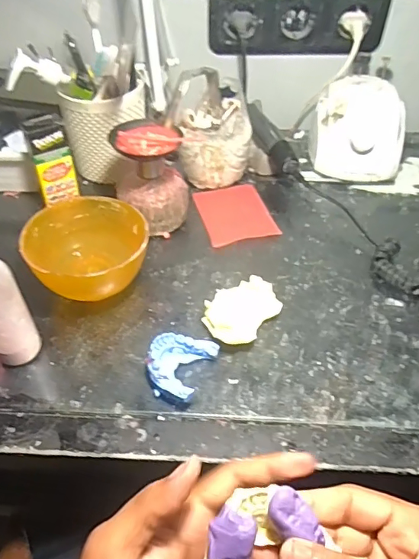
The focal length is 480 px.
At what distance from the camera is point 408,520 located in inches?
10.16

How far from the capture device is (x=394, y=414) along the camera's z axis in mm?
377

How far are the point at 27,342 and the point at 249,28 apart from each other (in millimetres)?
466

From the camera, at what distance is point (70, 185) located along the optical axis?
0.528m

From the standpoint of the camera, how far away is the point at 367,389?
0.392 meters

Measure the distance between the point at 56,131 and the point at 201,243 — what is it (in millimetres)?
185

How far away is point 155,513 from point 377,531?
0.127 m

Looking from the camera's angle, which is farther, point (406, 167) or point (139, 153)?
point (406, 167)

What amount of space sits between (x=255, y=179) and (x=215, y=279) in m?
0.180

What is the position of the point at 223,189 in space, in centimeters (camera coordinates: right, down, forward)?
(1.6, -10.8, 57.7)

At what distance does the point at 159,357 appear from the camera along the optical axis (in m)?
0.386

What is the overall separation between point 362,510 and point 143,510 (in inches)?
4.83

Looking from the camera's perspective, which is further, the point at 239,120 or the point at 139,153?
the point at 239,120

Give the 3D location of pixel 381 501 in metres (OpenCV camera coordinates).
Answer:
(0.097, 0.125, 0.269)

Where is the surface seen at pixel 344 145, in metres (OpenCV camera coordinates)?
(0.157, -0.156, 0.565)

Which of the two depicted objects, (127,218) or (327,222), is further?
(327,222)

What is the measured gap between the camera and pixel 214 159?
53.9 cm

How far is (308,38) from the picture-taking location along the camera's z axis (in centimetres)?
61.9

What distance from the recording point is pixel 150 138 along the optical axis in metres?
0.461

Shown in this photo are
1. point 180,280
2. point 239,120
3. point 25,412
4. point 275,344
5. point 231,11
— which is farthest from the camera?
point 231,11

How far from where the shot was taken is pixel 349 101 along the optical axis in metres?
0.571

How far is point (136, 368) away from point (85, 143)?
27.8 cm

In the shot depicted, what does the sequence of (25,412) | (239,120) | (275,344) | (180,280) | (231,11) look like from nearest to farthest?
(25,412)
(275,344)
(180,280)
(239,120)
(231,11)
